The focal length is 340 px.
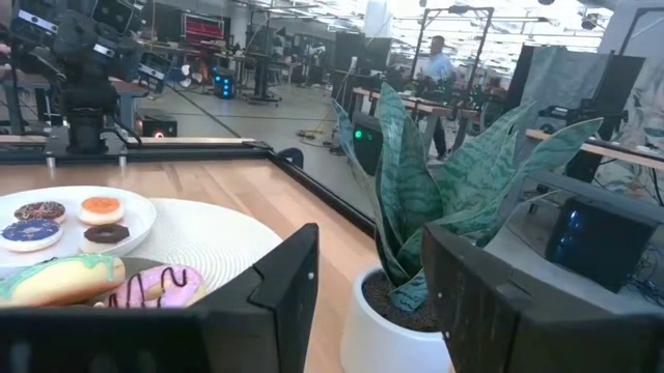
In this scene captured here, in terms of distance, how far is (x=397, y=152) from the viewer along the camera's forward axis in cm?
25.1

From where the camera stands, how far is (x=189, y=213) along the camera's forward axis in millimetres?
493

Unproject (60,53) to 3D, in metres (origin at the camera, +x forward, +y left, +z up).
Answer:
(0.439, 0.357, 0.175)

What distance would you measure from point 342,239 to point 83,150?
0.504 metres

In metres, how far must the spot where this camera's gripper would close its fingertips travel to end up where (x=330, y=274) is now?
0.319

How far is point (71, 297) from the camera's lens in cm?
25.6

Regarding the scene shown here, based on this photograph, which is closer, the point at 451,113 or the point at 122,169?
the point at 122,169

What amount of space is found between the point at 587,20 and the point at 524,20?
59.0cm

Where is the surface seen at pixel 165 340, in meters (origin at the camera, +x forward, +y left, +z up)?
(0.035, 0.018, -0.016)

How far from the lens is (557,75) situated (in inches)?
103.52

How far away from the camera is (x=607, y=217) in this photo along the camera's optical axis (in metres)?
2.189

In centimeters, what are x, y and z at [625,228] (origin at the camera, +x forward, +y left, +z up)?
(212.8, -187.6, -27.1)

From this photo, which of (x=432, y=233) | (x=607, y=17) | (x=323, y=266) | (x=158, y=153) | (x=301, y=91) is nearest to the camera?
(x=432, y=233)

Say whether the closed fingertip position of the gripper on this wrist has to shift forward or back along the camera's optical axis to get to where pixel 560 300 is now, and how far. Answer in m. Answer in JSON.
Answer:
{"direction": "back", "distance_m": 0.050}

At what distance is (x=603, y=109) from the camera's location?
8.500 feet

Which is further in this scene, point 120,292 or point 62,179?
point 62,179

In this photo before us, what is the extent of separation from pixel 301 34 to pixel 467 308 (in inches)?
208.11

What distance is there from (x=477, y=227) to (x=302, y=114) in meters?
4.730

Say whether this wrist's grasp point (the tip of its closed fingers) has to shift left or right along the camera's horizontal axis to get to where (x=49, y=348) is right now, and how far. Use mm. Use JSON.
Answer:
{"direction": "left", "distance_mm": 41}

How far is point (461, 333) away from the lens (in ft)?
0.254

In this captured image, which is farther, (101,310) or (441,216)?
(441,216)

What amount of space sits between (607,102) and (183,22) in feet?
15.868

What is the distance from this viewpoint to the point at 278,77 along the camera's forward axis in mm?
4937

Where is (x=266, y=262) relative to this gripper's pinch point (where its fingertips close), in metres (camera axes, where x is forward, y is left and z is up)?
(-0.032, 0.026, 0.001)

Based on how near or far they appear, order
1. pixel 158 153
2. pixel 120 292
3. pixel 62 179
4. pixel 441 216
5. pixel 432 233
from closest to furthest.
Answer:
1. pixel 432 233
2. pixel 441 216
3. pixel 120 292
4. pixel 62 179
5. pixel 158 153

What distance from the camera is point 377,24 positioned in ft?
14.754

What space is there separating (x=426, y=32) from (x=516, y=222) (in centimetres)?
255.7
